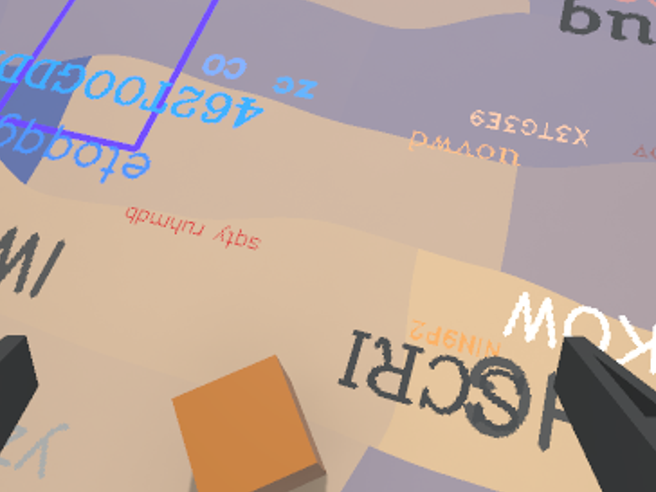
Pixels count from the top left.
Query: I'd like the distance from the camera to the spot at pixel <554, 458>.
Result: 16.1 cm
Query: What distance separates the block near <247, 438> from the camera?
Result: 14.2 cm
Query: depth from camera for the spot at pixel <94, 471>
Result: 16.9 cm
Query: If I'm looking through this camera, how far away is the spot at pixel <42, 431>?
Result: 17.5 cm
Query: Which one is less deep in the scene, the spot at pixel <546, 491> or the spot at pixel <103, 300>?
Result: The spot at pixel <546, 491>
